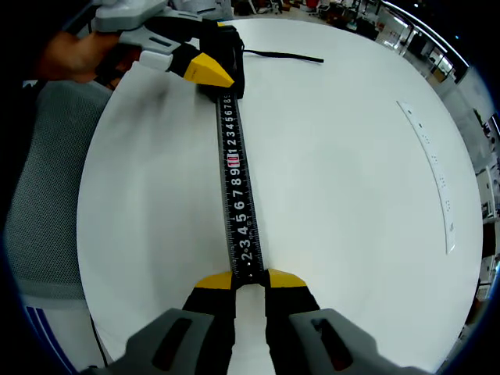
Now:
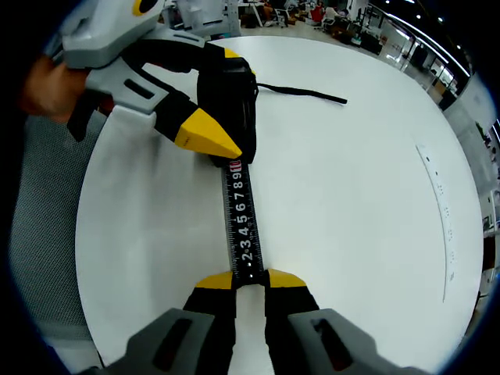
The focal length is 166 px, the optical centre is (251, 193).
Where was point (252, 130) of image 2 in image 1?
[240, 69]
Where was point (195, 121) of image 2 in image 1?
[201, 58]
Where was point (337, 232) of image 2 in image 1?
[318, 145]
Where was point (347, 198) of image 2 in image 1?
[324, 122]
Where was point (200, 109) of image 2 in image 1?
[203, 53]
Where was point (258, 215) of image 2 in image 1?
[247, 130]
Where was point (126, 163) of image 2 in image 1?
[135, 114]
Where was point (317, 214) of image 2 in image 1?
[298, 130]
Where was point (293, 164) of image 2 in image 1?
[276, 98]
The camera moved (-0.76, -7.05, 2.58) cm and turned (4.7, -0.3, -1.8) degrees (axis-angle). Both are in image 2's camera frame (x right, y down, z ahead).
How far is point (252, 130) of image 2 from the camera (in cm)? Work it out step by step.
Same point in image 1: (240, 69)
Lens distortion: too large to triangulate
Depth by eye ≈ 12.8 cm
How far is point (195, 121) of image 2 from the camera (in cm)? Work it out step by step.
Same point in image 1: (201, 58)
Lens distortion: too large to triangulate
Depth by eye ≈ 9.7 cm
